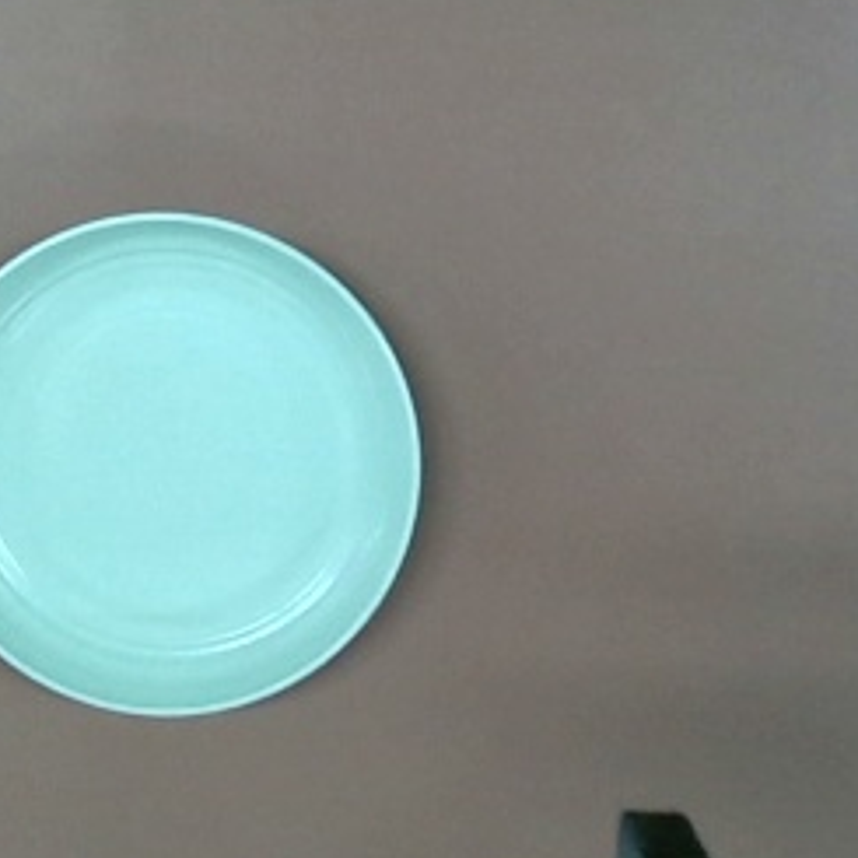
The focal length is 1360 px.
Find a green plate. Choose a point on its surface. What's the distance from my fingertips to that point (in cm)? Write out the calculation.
Where the fingertips would meet: pixel (231, 842), depth ≈ 16.4 cm
Green plate: pixel (166, 439), depth ≈ 54.8 cm
Forward = object depth - fingertip depth = 54.8 - 16.4 = 38.4 cm
Right of the fingertips ≈ -5.1 cm
Down from the fingertips ≈ -2.3 cm
Straight-line distance = sqrt(forward^2 + right^2 + down^2) = sqrt(38.4^2 + (-5.1)^2 + (-2.3)^2) = 38.8 cm
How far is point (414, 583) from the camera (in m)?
0.555
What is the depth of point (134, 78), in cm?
53.7
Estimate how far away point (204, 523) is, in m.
0.551
